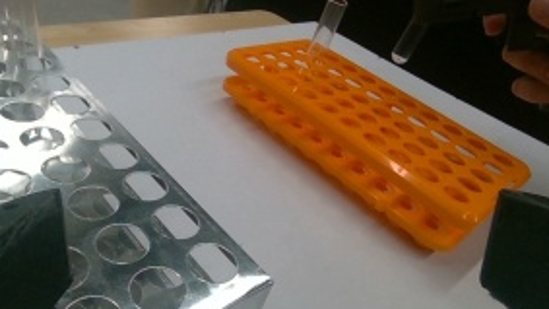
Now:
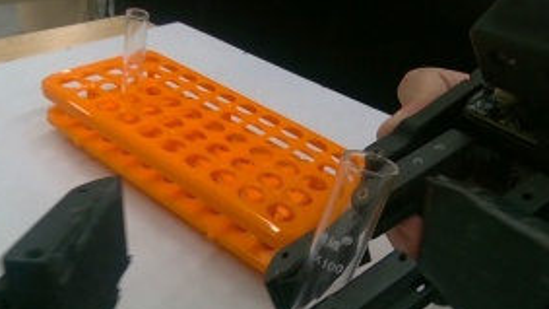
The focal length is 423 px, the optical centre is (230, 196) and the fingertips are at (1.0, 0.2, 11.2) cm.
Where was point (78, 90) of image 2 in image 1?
[259, 64]
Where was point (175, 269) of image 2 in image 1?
[340, 232]
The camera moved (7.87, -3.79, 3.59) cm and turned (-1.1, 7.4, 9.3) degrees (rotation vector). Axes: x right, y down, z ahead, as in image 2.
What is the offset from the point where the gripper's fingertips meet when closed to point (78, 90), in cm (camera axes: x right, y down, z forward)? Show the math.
Same point in image 1: (259, 64)
Lens distortion: small
Without the rotation = (259, 64) rotated by (1.1, -7.4, -9.3) degrees = (182, 56)
Disparity in x = 182 - 78 = 104 px
Pixels from centre = 182 - 230 = -48 px
Depth = (focal length * move right - pixels from centre * move ahead) / disparity = (423 * 7.87 - (-48) * 3.59) / 104 = (3329.01 - (-172.32)) / 104 = 3501.33 / 104 = 33.7 cm
Right of the camera = (x - centre x) * depth / focal length = (78 - 230) * 33.7 / 423 = -12.1 cm
Down from the camera = (y - centre y) * depth / focal length = (90 - 196) * 33.7 / 423 = -8.4 cm
From the fingertips = (right, down, depth) - fingertips = (-12.1, -8.4, 33.7) - (1.0, 0.2, 11.2) = (-13.1, -8.6, 22.5) cm
Between the fingers? no
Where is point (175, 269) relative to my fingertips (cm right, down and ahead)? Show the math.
Same point in image 1: (340, 232)
Lens distortion: small
Without the rotation = (340, 232) rotated by (1.1, -7.4, -9.3) degrees = (287, 210)
Disparity in x = 287 - 175 = 112 px
Pixels from centre = 287 - 230 = 57 px
Depth = (focal length * move right - pixels from centre * move ahead) / disparity = (423 * 7.87 - 57 * 3.59) / 112 = (3329.01 - 204.63) / 112 = 3124.38 / 112 = 27.9 cm
Right of the camera = (x - centre x) * depth / focal length = (175 - 230) * 27.9 / 423 = -3.6 cm
Down from the camera = (y - centre y) * depth / focal length = (269 - 196) * 27.9 / 423 = 4.8 cm
From the fingertips = (right, down, depth) - fingertips = (-3.6, 4.8, 27.9) - (1.0, 0.2, 11.2) = (-4.6, 4.6, 16.7) cm
Between the fingers? no
